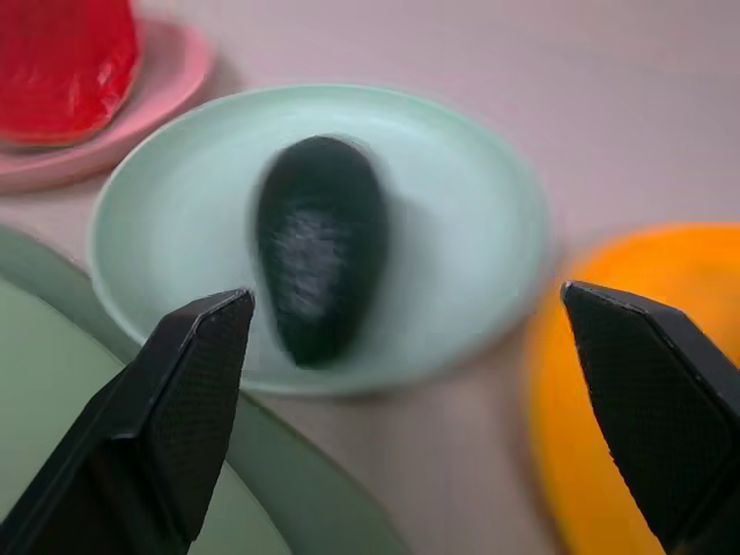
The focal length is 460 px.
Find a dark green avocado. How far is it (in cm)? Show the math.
Location: (322, 208)
Opposite edges: (258, 251), (387, 251)
Apparent size = 387 - 258 = 129 px
True size: about 4.6 cm
Depth = focal length * true size / apparent size = 460 * 4.6 / 129 = 16.4 cm
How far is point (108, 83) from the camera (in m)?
0.261
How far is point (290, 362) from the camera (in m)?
0.168
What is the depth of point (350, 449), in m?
0.151
